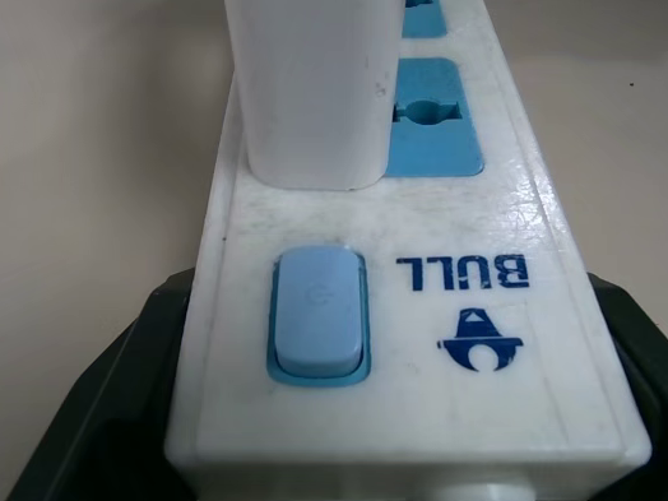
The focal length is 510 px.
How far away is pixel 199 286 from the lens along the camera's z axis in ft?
0.229

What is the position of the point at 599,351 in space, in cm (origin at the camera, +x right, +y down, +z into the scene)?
(3.3, 1.3, 6.4)

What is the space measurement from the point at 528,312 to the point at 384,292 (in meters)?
0.019

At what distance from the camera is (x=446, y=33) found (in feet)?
0.352

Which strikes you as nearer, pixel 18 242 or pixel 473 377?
pixel 473 377

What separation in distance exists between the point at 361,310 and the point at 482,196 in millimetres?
29

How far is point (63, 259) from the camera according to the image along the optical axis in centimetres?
10.5

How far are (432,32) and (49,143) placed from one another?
0.097 metres

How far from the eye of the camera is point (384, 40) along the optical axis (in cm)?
6.3

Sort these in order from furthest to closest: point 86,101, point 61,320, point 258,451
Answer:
point 86,101 > point 61,320 > point 258,451

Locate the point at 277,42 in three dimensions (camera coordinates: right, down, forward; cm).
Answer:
(-0.7, -2.6, 6.2)

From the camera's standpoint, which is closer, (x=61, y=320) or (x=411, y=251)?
(x=411, y=251)

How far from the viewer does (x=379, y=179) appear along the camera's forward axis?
3.20 inches

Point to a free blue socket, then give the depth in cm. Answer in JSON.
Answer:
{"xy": [436, 120], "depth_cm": 9.4}

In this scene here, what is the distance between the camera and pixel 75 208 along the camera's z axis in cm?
11.2

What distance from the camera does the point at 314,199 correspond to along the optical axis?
0.259 feet

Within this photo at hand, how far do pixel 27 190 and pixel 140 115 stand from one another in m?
0.034

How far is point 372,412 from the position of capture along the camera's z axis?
0.060m
